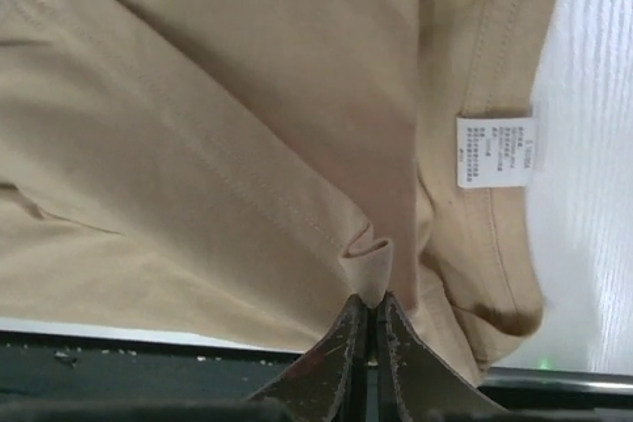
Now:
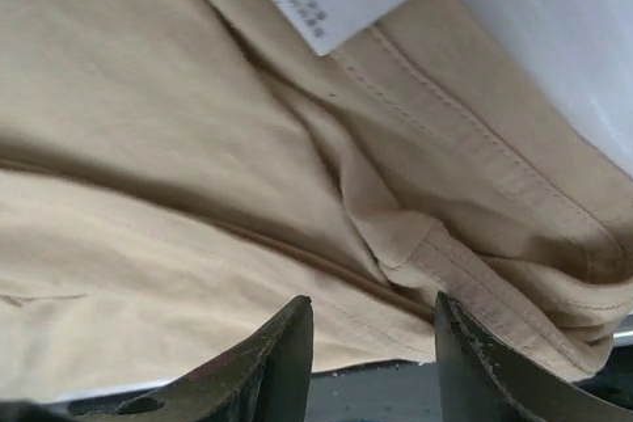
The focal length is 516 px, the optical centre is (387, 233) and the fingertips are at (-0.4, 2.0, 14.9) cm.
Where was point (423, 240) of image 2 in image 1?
[434, 289]
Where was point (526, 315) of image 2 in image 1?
[462, 345]
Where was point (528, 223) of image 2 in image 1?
[482, 294]
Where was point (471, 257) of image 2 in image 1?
[447, 305]
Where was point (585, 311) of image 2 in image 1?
[489, 350]
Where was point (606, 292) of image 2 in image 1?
[505, 341]
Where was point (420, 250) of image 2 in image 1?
[429, 293]
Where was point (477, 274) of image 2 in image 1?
[447, 311]
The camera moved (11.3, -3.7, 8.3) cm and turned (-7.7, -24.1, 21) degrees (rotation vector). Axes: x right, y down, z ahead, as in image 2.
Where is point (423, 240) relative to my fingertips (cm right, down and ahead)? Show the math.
Match in image 1: (434, 289)
Lens distortion: small
Corrected for the turn = (434, 289) rotated by (7.7, 24.1, -21) degrees = (678, 156)
Parallax in x = 678 - 423 = 255 px
Pixels from centre = 678 - 387 = 291 px
Depth = (focal length * move right - pixels from centre * move ahead) / parallax = (516 * 11.3 - 291 * 8.3) / 255 = (5830.8 - 2415.3) / 255 = 3415.5 / 255 = 13.4 cm
Right of the camera = (x - centre x) * depth / focal length = (423 - 387) * 13.4 / 516 = 0.9 cm
Down from the camera = (y - centre y) * depth / focal length = (240 - 233) * 13.4 / 516 = 0.2 cm
From the fingertips = (right, down, depth) - fingertips = (0.9, 0.2, 13.4) - (-0.4, 2.0, 14.9) = (1.3, -1.8, -1.5) cm
Between the fingers? no
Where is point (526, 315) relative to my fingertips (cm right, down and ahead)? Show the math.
Match in image 1: (462, 345)
Lens distortion: small
Corrected for the turn = (462, 345) rotated by (7.7, 24.1, -21) degrees = (736, 204)
Parallax in x = 736 - 526 = 210 px
Pixels from centre = 736 - 387 = 349 px
Depth = (focal length * move right - pixels from centre * move ahead) / parallax = (516 * 11.3 - 349 * 8.3) / 210 = (5830.8 - 2896.7) / 210 = 2934.1 / 210 = 14.0 cm
Right of the camera = (x - centre x) * depth / focal length = (526 - 387) * 14.0 / 516 = 3.8 cm
Down from the camera = (y - centre y) * depth / focal length = (315 - 233) * 14.0 / 516 = 2.2 cm
From the fingertips = (right, down, depth) - fingertips = (3.8, 2.2, 14.0) - (-0.4, 2.0, 14.9) = (4.2, 0.2, -0.9) cm
Between the fingers? maybe
